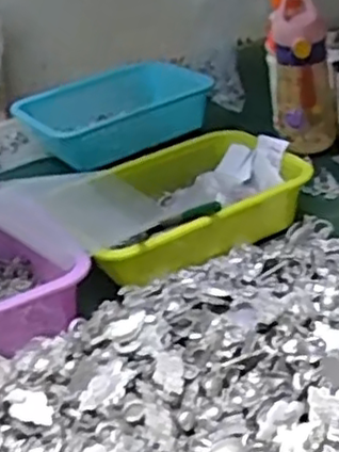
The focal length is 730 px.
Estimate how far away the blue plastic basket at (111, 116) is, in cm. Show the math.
Endpoints: (36, 141), (212, 82)
Real span ≈ 27.8 cm
Span in the image = sqrt((212 - 36)^2 + (141 - 82)^2) = 186 px
Depth = focal length * real span / span in the image = 730 * 27.8 / 186 = 109.1 cm
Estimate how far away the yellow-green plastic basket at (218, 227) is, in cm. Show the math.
Endpoints: (94, 255), (312, 177)
Real span ≈ 26.3 cm
Span in the image = sqrt((312 - 94)^2 + (255 - 177)^2) = 232 px
Depth = focal length * real span / span in the image = 730 * 26.3 / 232 = 82.8 cm
